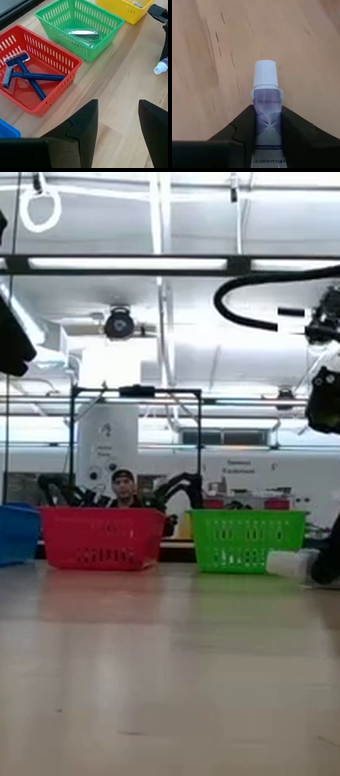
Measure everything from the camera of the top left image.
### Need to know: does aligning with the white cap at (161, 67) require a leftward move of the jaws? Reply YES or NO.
NO

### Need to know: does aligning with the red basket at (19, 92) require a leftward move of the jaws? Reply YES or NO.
YES

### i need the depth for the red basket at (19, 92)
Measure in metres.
~0.277 metres

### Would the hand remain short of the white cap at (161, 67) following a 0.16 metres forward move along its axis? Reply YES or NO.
YES

